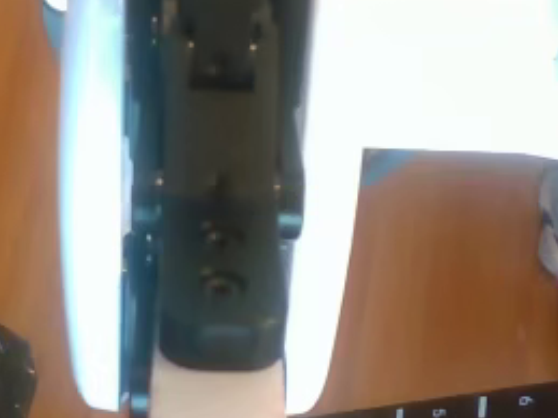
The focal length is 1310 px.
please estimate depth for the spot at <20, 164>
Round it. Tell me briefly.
The spot at <20, 164> appears at a camera distance of 1.93 meters.
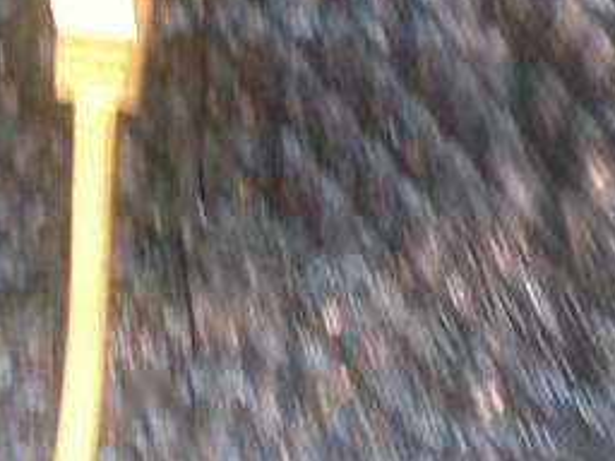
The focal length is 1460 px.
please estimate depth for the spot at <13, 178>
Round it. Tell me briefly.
The spot at <13, 178> appears at a camera distance of 0.22 meters.
